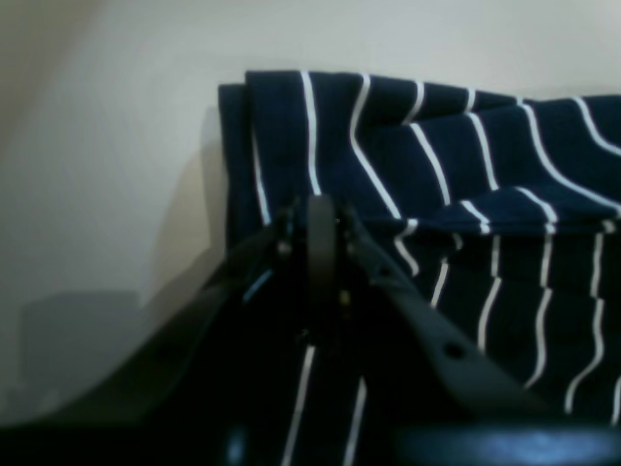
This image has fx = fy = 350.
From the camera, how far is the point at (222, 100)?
0.149 metres or so.
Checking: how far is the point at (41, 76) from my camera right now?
About 0.153 metres from the camera.
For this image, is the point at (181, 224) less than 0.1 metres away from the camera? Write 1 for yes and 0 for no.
0
